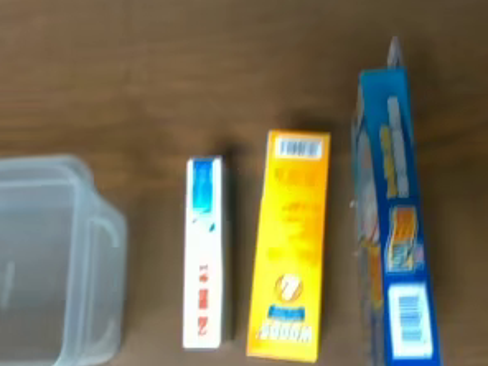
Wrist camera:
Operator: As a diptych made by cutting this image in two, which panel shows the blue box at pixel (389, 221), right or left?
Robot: right
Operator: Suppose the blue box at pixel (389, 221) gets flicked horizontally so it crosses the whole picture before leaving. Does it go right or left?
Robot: left
